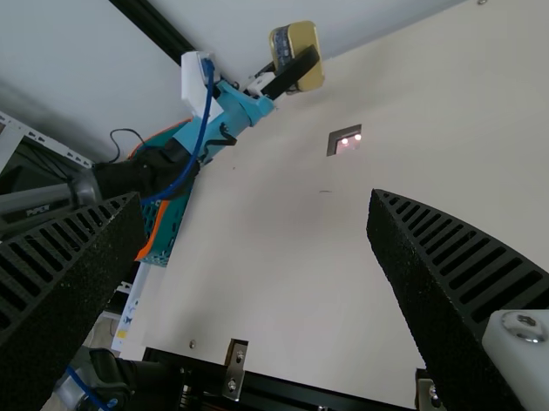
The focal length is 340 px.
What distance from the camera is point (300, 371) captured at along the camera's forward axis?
1.459ft

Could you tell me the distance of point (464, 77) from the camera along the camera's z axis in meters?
0.485

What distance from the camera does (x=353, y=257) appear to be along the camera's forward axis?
471mm

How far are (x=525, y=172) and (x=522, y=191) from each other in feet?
0.077

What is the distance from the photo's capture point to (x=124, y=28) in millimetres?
790

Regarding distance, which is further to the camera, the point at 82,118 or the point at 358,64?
the point at 82,118

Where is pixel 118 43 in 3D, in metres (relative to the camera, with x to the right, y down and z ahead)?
(-0.384, -0.399, 0.839)

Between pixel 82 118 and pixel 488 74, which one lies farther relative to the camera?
pixel 82 118

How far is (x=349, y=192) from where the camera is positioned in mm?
522

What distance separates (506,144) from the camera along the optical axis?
40.9 centimetres

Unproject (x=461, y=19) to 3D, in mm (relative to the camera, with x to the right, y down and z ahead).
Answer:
(297, -296, 536)

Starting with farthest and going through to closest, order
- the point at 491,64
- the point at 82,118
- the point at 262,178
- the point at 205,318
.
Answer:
1. the point at 82,118
2. the point at 262,178
3. the point at 205,318
4. the point at 491,64

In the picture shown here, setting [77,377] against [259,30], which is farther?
[259,30]

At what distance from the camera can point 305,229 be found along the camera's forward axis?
1.783 feet

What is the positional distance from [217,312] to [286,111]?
0.420 m

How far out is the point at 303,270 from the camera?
51.2cm

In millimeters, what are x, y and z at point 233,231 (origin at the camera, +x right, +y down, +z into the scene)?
(-76, 49, 650)

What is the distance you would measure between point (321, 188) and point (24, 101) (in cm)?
115.4

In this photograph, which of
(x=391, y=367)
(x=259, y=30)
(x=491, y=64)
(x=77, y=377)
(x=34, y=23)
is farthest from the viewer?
(x=34, y=23)

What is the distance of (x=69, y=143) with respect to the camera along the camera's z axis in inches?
54.23

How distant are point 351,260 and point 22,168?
48.13 inches

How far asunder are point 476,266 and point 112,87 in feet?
3.669

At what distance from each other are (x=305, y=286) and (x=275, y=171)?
24.1 cm
